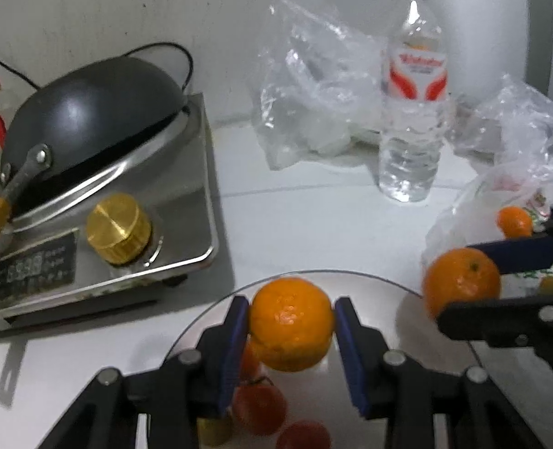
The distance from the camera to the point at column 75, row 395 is 14.1 centimetres.
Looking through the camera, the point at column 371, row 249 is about 22.7 centimetres away.
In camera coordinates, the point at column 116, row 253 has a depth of 13.9 centimetres.
